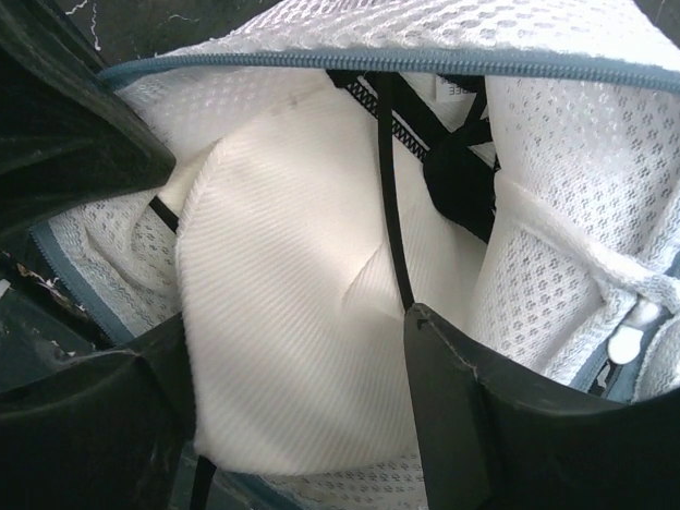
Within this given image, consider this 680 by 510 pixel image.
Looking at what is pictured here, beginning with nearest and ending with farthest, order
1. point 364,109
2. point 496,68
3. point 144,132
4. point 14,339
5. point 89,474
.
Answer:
point 89,474, point 496,68, point 144,132, point 364,109, point 14,339

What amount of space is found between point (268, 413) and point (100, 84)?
0.097 meters

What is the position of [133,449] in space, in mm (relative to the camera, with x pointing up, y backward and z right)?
(-36, -87, -39)

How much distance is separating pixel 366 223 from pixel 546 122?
7.0 centimetres

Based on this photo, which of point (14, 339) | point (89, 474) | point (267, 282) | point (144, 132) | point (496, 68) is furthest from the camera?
point (14, 339)

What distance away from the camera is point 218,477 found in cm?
22.0

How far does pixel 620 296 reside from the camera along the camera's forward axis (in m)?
0.120

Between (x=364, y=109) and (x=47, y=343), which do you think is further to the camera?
(x=47, y=343)

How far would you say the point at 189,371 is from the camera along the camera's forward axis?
0.405ft

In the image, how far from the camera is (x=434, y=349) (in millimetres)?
109

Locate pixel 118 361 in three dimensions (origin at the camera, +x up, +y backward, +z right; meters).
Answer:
(-0.021, -0.093, -0.044)

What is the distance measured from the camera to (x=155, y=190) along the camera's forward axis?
0.142 meters

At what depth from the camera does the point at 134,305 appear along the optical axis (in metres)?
0.149

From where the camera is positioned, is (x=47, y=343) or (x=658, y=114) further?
(x=47, y=343)

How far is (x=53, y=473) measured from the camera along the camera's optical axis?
0.062m

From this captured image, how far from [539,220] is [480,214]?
0.218ft

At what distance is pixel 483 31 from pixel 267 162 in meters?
0.076

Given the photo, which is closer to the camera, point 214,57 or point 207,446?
point 214,57

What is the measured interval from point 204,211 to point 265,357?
0.151 ft

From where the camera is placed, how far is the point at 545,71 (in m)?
0.095

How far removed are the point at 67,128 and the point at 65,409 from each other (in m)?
0.064

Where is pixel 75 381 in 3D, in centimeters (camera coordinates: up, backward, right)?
(-2.3, -8.2, -4.7)

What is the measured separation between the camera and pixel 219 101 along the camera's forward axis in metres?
0.131
